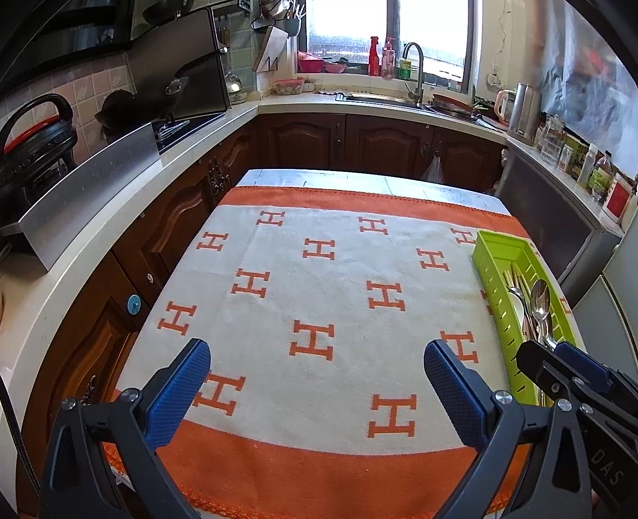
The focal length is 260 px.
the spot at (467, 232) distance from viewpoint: 16.8 inches
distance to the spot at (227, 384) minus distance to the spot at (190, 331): -1.7 inches
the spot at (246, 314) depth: 11.5 inches
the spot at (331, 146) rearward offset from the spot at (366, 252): 23.8 inches
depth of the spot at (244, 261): 14.2 inches
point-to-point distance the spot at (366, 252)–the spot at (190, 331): 10.5 inches
